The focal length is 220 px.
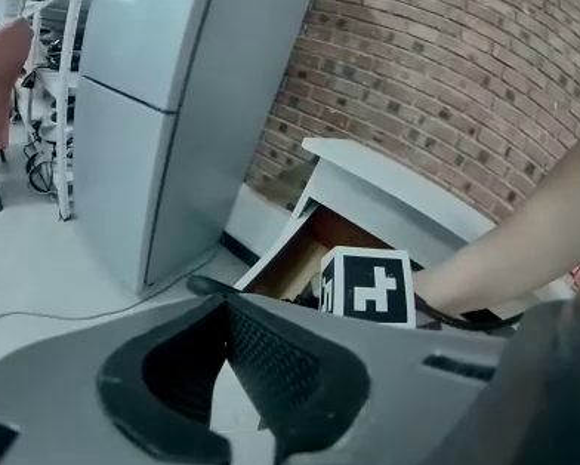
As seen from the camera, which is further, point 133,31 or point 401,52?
point 401,52

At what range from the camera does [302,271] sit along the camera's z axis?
474 mm

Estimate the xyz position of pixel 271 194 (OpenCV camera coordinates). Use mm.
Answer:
(-81, -171, 1022)

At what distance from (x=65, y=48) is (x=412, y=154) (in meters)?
1.28

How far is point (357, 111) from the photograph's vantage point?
77.5 centimetres

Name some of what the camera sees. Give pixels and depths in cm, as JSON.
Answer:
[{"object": "drawer", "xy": [299, 262], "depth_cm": 47.8}, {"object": "grey fridge", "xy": [173, 62], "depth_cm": 30.3}]

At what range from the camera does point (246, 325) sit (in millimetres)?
94

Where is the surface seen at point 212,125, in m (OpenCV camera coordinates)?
(-0.198, -0.288, 0.526)

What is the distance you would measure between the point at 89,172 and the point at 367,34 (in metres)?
1.12

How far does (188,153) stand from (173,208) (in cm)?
17.9

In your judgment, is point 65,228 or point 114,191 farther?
point 65,228

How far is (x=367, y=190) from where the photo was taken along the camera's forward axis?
0.35 m

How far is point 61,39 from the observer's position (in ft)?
1.58

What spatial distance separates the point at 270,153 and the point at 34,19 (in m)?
1.70

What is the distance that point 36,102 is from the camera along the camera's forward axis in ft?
2.49

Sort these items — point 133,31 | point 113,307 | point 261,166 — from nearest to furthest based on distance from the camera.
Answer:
point 133,31
point 113,307
point 261,166

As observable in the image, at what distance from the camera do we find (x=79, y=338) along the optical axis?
5.1 cm

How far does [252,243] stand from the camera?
112.8 centimetres
